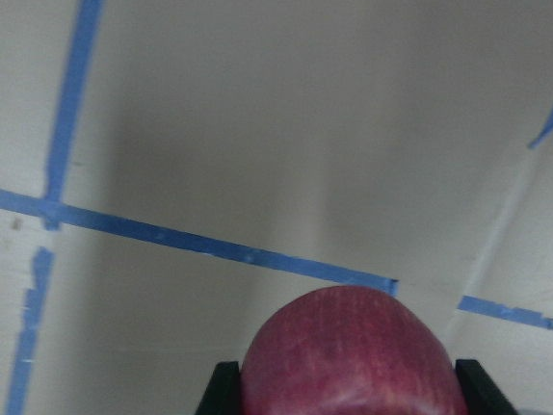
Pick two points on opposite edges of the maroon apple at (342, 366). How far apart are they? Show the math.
Physical size ≈ 6.1 cm
Edges: (242, 366), (451, 366)
Size in pixels = 451 - 242 = 209 px
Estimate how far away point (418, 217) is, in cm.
25.3
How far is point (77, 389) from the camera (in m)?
0.260
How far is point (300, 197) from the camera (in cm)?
24.1
